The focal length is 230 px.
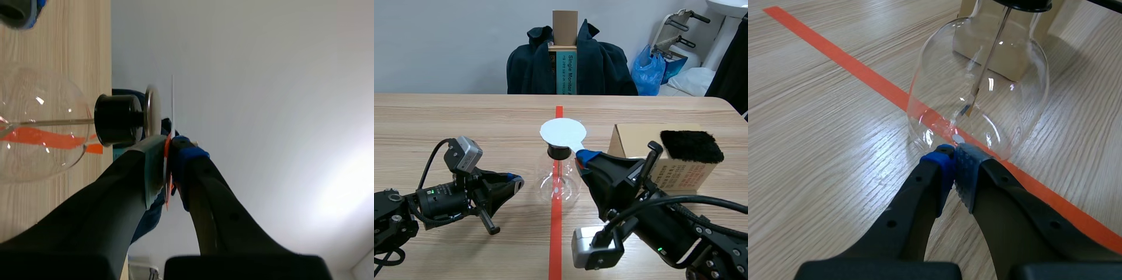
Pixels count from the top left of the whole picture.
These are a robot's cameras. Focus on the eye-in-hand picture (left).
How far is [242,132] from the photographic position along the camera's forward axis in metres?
1.088

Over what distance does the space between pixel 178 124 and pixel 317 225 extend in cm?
132.0

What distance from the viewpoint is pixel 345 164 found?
1.232 meters

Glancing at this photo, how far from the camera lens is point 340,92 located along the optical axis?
95.9 cm

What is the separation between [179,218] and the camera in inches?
59.21

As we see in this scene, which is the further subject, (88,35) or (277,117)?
(277,117)

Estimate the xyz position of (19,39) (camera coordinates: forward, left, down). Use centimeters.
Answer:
(24.3, 18.4, -10.7)

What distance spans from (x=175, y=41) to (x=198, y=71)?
0.468ft

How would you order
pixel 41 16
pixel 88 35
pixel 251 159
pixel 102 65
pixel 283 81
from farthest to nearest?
pixel 251 159 → pixel 283 81 → pixel 102 65 → pixel 88 35 → pixel 41 16

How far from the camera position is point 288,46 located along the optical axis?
839 millimetres

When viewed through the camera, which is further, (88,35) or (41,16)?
(88,35)

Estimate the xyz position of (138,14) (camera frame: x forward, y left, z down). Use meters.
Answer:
(0.759, 0.176, -0.416)

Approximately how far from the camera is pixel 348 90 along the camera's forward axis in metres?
0.951

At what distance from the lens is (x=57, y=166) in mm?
284

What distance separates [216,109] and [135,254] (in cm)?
142.0

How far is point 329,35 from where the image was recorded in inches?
32.13

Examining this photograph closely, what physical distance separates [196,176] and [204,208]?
0.048ft

